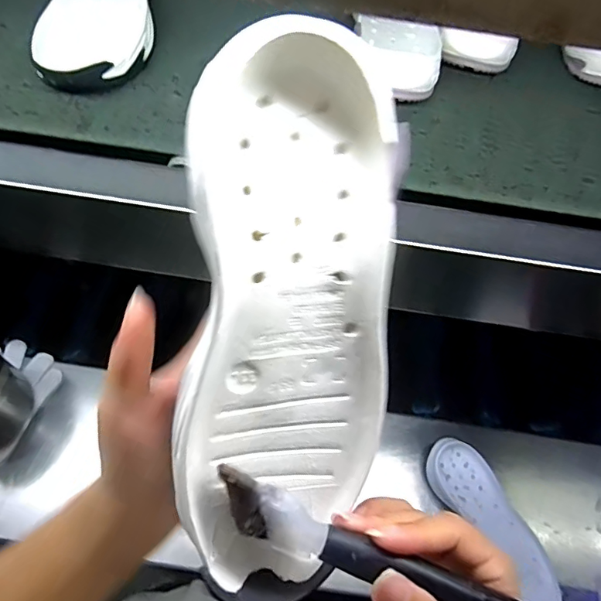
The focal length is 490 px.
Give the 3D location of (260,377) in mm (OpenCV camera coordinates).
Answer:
(-18, 33, 215)

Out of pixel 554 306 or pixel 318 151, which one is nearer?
pixel 318 151

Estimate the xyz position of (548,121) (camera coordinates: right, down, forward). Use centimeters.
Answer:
(21.3, -15.4, 41.8)

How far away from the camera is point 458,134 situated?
40.5 centimetres

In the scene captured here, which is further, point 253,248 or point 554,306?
point 554,306

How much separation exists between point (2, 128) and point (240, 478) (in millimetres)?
329

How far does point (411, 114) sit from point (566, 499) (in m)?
0.53

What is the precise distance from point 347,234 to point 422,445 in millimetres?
522

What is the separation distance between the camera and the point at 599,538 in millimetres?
613

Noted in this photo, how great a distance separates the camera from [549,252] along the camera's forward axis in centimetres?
35.5

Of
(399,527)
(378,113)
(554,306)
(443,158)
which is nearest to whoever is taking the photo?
(378,113)

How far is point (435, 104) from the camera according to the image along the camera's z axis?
0.42 meters

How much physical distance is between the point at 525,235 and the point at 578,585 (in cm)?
48.1

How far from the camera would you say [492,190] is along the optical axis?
375mm

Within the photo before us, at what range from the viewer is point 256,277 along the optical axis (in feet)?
0.66

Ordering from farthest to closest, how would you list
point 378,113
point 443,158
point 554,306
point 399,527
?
point 554,306
point 443,158
point 399,527
point 378,113

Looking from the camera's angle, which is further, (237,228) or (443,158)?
(443,158)

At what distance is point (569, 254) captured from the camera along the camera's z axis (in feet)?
1.17

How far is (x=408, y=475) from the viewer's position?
0.63 meters

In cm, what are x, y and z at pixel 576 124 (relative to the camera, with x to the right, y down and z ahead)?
(23.6, -15.0, 41.7)

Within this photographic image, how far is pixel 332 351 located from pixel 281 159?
85mm

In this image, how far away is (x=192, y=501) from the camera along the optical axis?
0.662 ft

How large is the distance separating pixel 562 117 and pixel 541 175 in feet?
0.25
